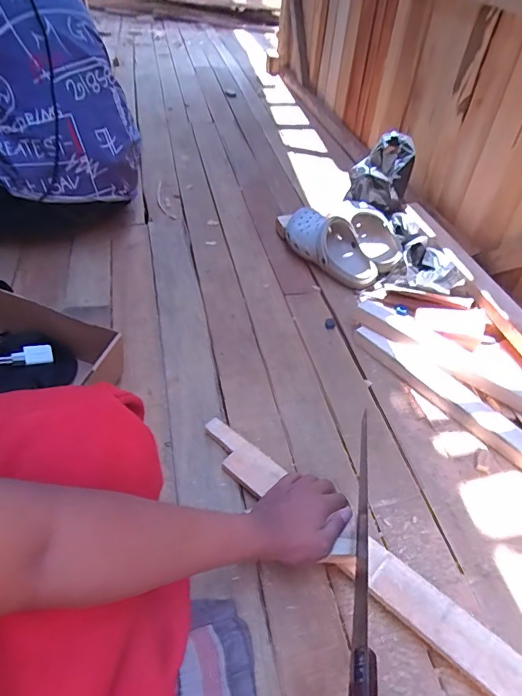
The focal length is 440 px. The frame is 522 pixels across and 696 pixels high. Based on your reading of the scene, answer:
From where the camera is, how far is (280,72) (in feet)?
6.85

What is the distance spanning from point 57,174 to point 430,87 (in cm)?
95.2

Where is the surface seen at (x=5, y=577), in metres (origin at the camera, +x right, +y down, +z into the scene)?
(-0.172, 0.155, 0.293)

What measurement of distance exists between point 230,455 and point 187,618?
0.22 meters

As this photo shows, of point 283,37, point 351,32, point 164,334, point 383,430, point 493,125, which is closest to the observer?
point 383,430

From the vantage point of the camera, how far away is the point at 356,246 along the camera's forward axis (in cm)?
104.6

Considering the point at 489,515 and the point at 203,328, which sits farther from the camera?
the point at 203,328

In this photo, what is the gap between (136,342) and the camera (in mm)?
832

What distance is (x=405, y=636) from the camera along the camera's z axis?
513mm

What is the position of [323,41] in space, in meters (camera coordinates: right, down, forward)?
(0.253, -1.238, 1.850)

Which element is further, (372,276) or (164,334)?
(372,276)

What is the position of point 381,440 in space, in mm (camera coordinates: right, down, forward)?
(192, 149, 702)

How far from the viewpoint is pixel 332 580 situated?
0.55 meters

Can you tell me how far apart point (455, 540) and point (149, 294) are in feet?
2.38

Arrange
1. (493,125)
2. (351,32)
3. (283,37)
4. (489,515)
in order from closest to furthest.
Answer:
(489,515), (493,125), (351,32), (283,37)

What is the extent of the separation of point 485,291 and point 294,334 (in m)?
0.41

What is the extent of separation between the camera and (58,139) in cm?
92.6

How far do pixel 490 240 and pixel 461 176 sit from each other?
0.20m

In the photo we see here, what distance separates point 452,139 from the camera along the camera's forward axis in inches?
44.15

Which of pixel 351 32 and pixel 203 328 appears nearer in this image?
pixel 203 328

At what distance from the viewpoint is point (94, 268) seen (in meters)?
1.02

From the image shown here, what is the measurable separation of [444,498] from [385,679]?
0.26m

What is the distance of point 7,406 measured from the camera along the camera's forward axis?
1.424 feet
